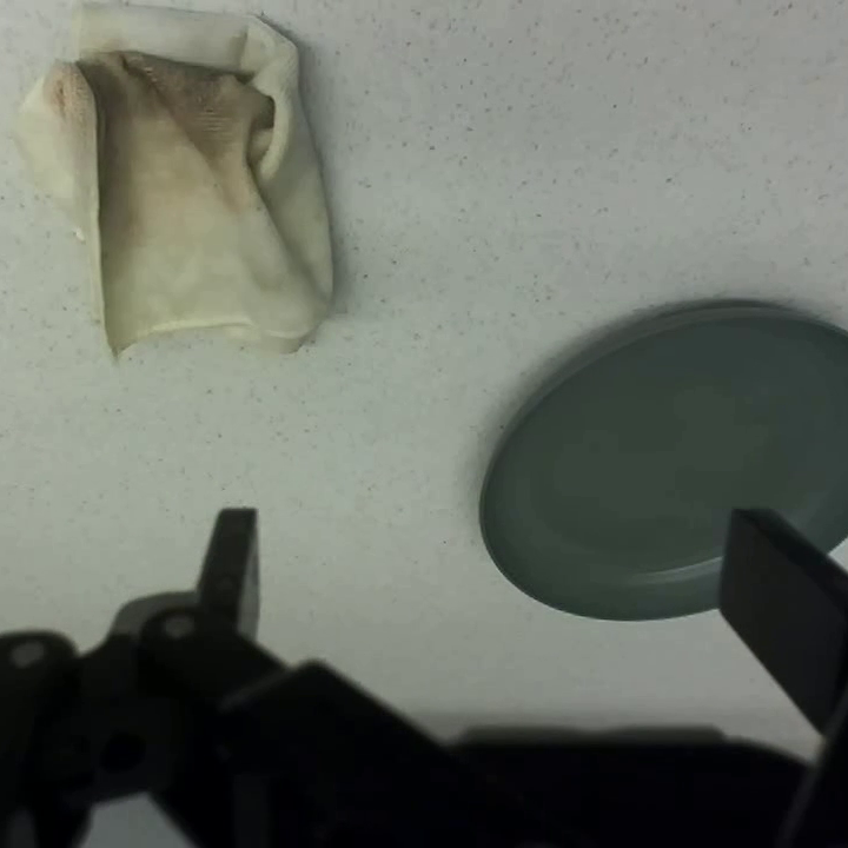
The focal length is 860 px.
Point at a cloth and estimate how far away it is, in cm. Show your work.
Pixel: (200, 223)
Endpoints: (32, 178), (321, 174)
Apparent size = sqrt((321 - 32)^2 + (178 - 174)^2) = 289 px
Physical size ≈ 14.2 cm
Depth = focal length * physical size / apparent size = 860 * 14.2 / 289 = 42.3 cm
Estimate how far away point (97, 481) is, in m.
0.55
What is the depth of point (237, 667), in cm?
10.6
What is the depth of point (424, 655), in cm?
68.4
